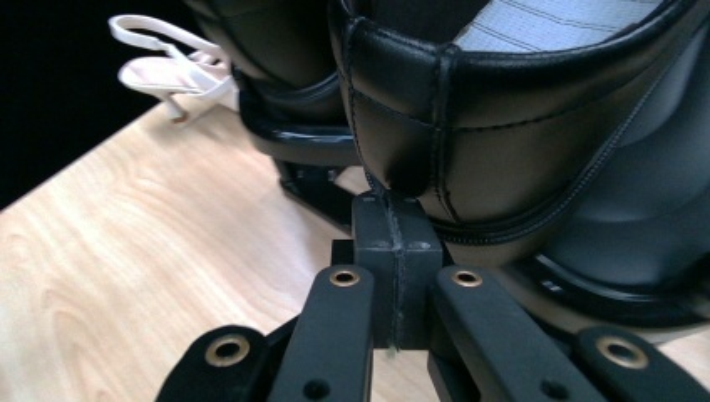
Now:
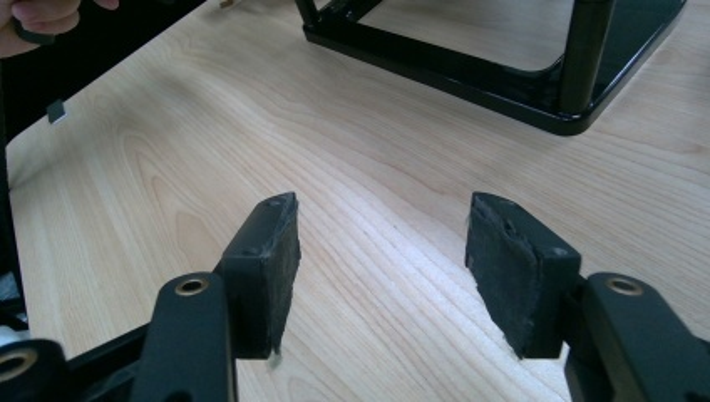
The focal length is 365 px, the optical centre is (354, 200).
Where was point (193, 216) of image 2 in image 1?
out of view
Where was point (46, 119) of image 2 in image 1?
out of view
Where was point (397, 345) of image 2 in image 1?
out of view
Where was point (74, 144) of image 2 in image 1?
out of view
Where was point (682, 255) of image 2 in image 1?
out of view
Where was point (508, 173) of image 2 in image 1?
out of view
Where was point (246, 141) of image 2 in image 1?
hidden
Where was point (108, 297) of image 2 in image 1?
out of view
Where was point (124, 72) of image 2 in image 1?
[51, 202]
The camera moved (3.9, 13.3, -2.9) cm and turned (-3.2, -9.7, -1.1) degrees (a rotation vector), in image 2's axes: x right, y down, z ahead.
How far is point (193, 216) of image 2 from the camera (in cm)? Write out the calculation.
Same point in image 1: out of view, so can't triangulate
Depth: about 26.6 cm
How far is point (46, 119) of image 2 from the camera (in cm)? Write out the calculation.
Same point in image 1: out of view, so can't triangulate
Depth: about 43.8 cm
